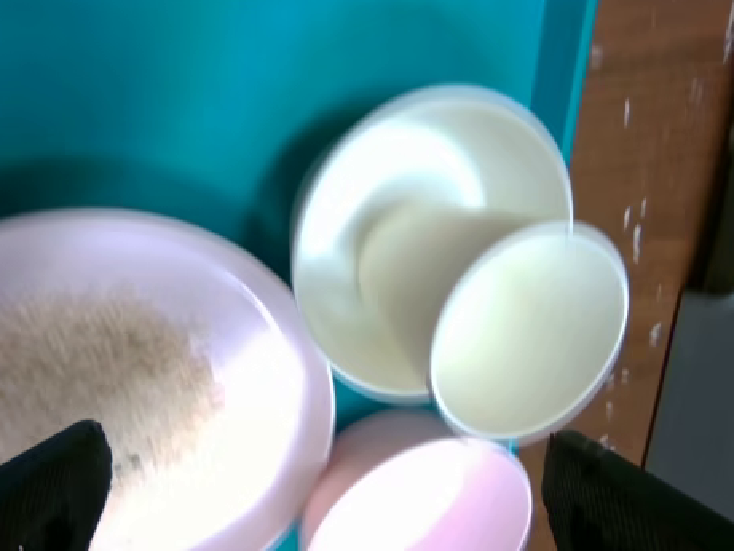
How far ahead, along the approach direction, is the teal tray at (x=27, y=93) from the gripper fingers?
Roughly 11.4 cm
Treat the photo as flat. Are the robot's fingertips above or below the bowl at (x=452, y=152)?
Below
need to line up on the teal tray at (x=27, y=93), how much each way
Left 10.3 cm and up 4.7 cm
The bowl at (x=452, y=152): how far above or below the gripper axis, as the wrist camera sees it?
Up 1.9 cm
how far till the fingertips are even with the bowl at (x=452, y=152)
Roughly 14.6 cm
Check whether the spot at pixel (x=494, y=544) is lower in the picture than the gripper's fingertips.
Yes
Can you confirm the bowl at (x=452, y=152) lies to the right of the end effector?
Yes
